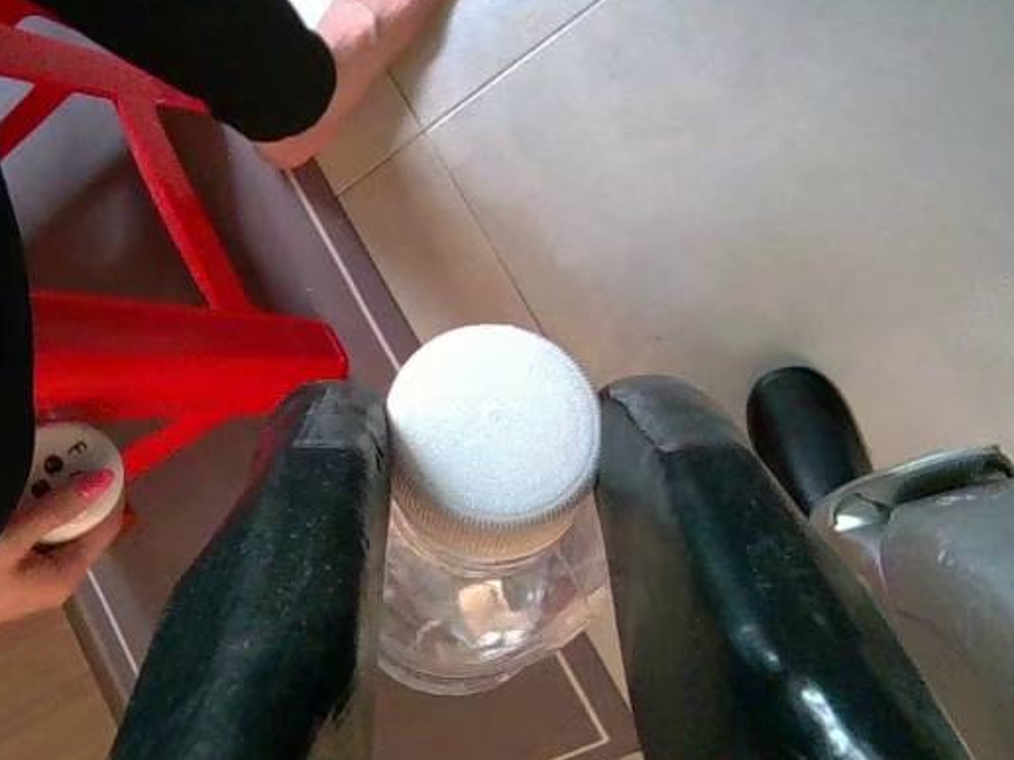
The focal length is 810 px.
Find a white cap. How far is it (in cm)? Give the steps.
Location: (492, 407)
Edge pixels: (494, 326), (494, 560)
Apparent span = 560 − 326 = 234 px
True span ≈ 2.9 cm
Distance = focal length × true span ÷ apparent span = 810 × 2.9 ÷ 234 = 10.0 cm
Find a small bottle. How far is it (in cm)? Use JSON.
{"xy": [496, 564], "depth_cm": 10.1}
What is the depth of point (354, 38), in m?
0.65
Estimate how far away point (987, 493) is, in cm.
25.2
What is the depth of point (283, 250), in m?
0.70
